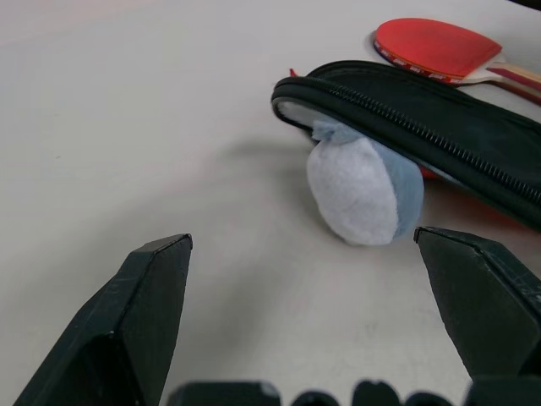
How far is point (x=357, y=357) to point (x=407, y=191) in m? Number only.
0.090
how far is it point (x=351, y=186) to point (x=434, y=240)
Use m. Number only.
0.079
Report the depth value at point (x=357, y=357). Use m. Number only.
0.172
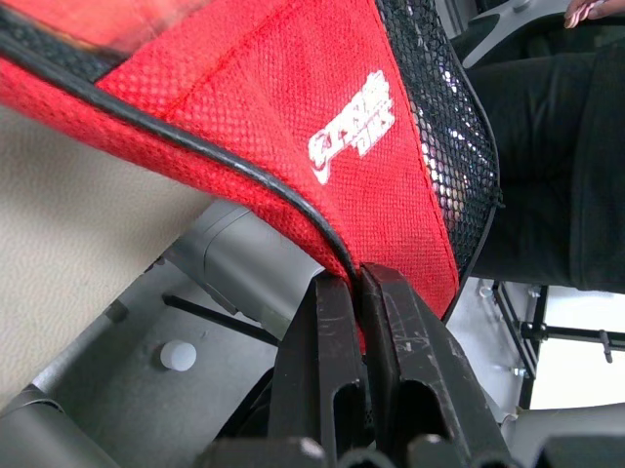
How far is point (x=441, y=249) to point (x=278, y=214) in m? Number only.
0.098
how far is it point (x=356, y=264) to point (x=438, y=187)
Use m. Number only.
0.084
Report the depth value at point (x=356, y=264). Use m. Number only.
0.099
